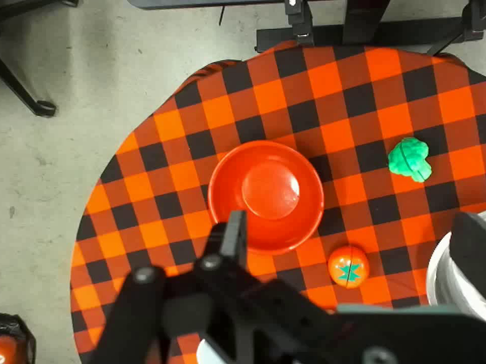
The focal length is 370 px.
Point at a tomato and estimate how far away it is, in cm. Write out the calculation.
Location: (349, 267)
Opposite edges: (344, 246), (352, 288)
Apparent size = √((352 − 344)² + (288 − 246)²) = 43 px
Real size ≈ 6.2 cm
Depth = focal length × real size / apparent size = 370 × 6.2 / 43 = 53.3 cm
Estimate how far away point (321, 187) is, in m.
0.502
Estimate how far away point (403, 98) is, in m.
0.513
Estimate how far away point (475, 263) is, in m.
0.140
